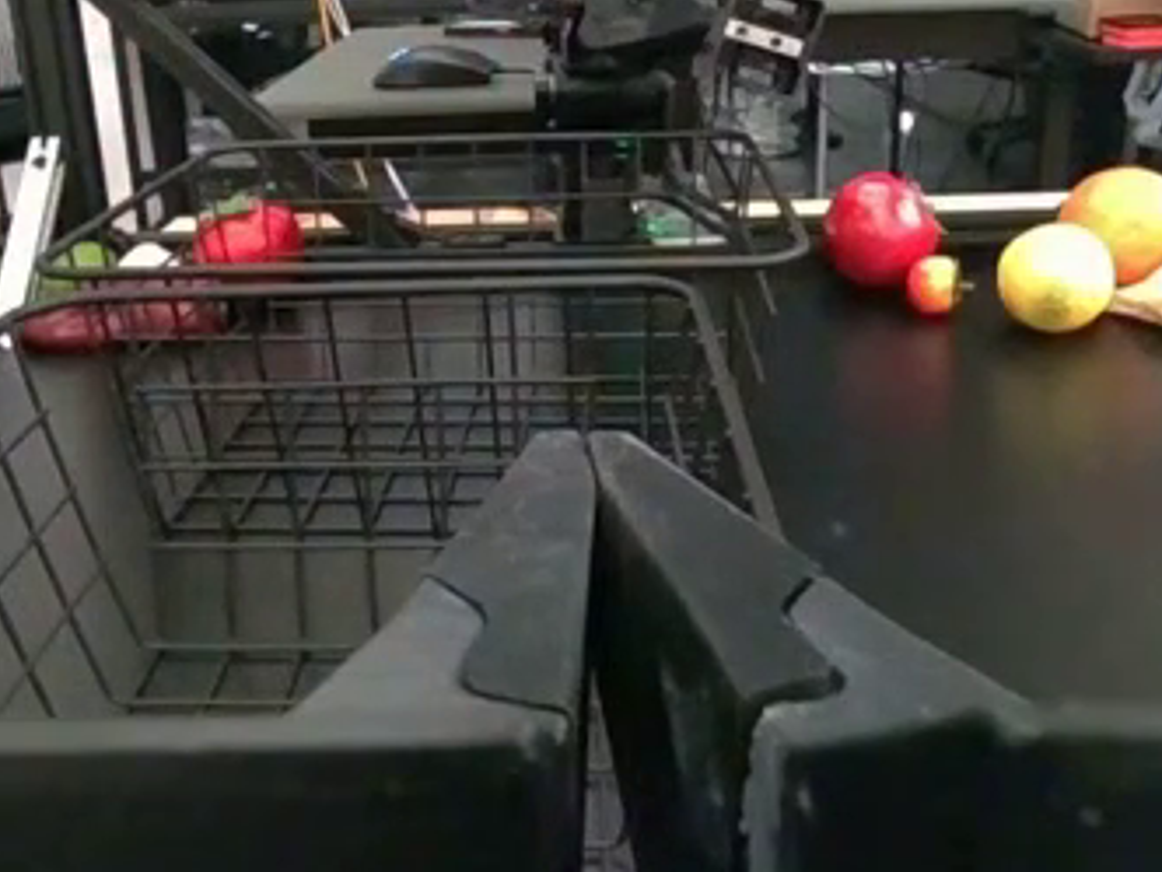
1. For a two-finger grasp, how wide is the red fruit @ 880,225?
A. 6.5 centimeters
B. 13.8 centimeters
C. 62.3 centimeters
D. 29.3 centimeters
A
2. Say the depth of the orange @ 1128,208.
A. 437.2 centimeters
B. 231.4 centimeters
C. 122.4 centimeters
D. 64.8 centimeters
D
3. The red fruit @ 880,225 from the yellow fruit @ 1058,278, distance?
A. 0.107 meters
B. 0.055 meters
A
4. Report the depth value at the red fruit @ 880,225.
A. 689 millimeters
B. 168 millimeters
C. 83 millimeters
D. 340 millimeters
A
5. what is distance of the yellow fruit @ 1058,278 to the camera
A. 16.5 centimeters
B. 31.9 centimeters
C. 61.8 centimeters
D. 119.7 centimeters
C
